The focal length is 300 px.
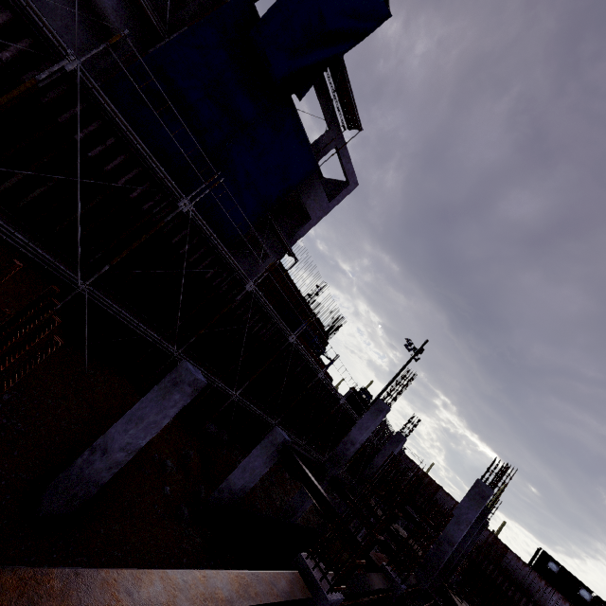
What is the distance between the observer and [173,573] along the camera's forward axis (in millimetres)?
2369

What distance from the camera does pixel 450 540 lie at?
432 inches

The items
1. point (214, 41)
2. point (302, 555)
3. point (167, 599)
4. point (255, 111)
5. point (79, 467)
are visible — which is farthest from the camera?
point (255, 111)

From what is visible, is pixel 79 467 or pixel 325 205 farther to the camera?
pixel 325 205

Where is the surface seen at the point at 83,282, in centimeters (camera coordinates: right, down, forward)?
(-640, -59, 885)

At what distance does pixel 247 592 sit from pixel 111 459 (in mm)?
5556

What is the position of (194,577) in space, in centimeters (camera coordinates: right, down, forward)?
(-90, 227, 251)

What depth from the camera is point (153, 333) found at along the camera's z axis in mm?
10742

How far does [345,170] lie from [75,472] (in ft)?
69.2

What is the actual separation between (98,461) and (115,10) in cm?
1575

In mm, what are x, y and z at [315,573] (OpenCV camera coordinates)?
(169, 3583, 4016)

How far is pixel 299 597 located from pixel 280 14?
18547 mm

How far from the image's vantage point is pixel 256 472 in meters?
10.4

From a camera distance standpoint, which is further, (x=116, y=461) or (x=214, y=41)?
(x=214, y=41)

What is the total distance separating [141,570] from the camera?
7.09ft

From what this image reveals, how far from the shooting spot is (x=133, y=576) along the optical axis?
2074mm

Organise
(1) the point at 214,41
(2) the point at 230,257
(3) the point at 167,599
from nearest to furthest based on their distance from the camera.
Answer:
(3) the point at 167,599 < (2) the point at 230,257 < (1) the point at 214,41

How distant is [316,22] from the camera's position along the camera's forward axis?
46.7 feet

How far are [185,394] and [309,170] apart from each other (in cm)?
1444

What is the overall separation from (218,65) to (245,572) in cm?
1635

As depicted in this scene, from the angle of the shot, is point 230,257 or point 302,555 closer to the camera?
point 302,555

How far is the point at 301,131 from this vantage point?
16.2 metres

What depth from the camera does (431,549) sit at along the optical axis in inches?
434
